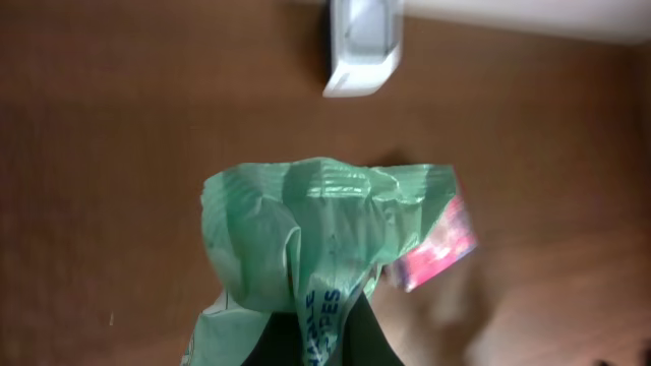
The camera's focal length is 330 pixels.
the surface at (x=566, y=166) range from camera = 26.1 in
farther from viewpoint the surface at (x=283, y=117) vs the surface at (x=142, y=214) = the surface at (x=283, y=117)
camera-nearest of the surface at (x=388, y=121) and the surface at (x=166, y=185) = the surface at (x=166, y=185)
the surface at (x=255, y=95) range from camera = 17.0 in
